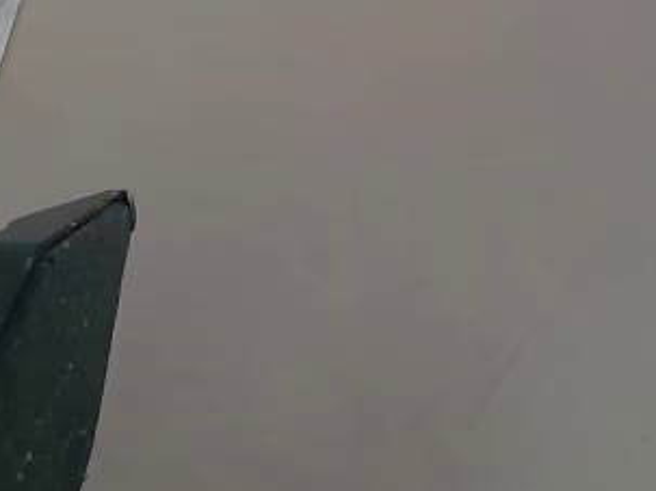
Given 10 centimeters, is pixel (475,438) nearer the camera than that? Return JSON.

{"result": false}

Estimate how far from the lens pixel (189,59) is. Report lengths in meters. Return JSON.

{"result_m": 0.270}

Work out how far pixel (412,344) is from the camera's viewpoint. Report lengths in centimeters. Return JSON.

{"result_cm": 20.8}

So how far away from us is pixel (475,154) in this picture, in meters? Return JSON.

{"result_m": 0.234}

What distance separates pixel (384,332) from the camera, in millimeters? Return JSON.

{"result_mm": 210}

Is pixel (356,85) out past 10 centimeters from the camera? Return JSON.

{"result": true}

